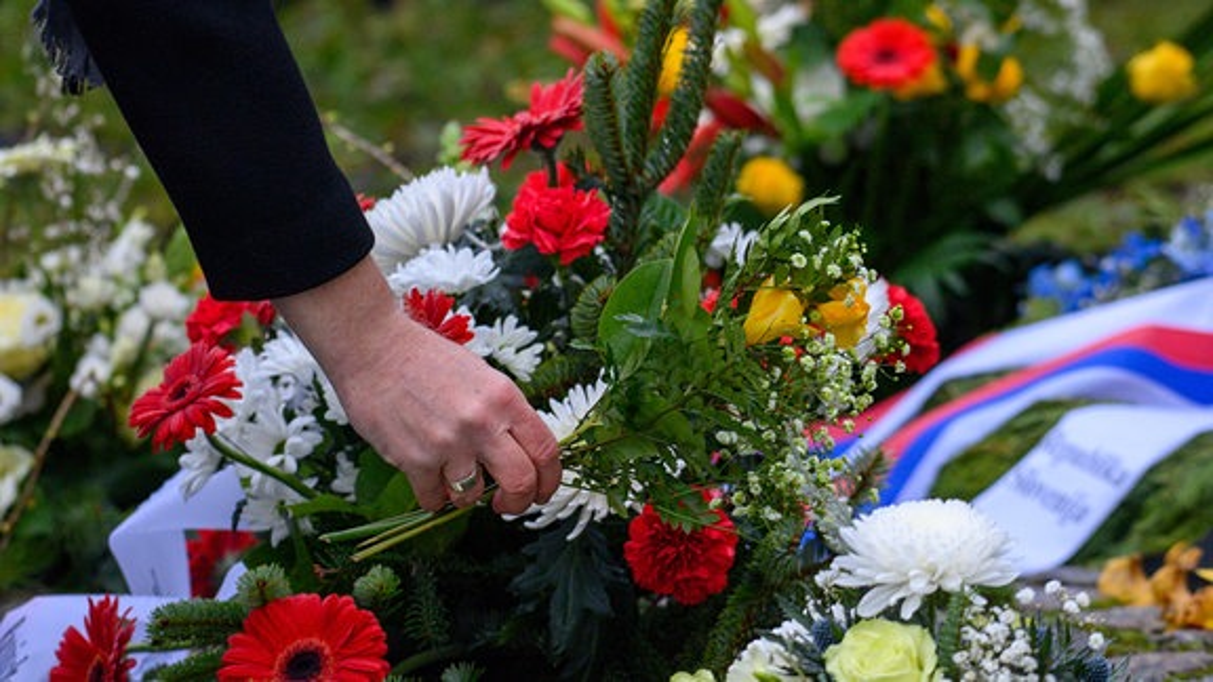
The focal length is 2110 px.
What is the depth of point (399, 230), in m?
1.511
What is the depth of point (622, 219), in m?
1.517
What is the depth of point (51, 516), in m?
1.958
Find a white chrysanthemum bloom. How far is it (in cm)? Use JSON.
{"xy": [921, 554], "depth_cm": 123.4}
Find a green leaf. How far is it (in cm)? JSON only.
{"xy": [630, 310], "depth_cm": 131.1}
